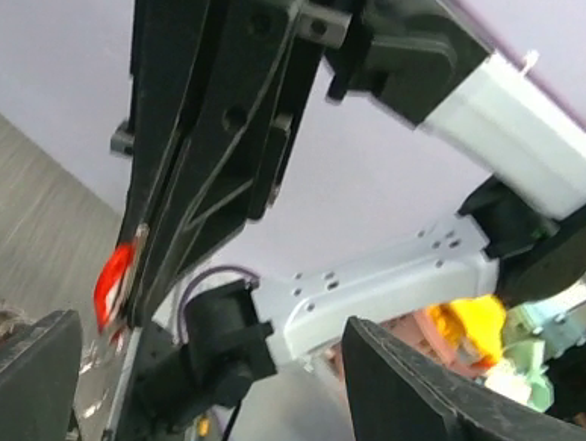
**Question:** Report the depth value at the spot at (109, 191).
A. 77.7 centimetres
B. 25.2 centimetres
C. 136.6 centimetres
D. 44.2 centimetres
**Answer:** A.

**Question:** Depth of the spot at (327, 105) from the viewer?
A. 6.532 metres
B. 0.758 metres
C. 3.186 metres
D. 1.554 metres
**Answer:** B.

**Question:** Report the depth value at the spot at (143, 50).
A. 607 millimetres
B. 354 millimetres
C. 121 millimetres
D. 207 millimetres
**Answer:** D.

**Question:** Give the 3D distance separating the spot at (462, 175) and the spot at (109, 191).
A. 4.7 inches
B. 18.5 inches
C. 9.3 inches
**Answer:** B.

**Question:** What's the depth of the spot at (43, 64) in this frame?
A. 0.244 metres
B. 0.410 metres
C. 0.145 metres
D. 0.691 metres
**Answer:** D.

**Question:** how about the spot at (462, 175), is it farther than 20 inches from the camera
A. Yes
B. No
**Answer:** A.

